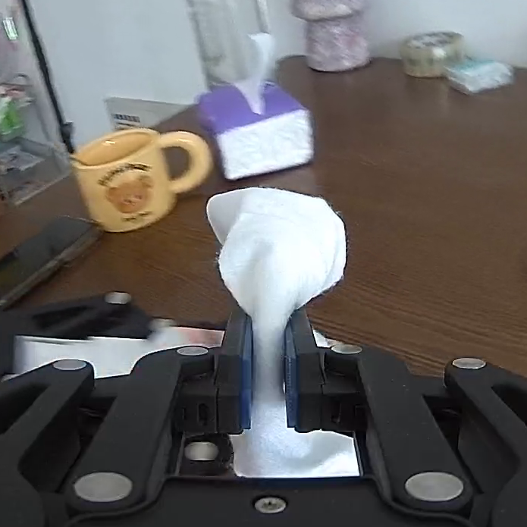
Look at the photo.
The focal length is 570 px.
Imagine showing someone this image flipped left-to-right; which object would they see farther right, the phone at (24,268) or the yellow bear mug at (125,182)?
The phone.
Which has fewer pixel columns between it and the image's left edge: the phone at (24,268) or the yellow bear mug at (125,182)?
The phone.
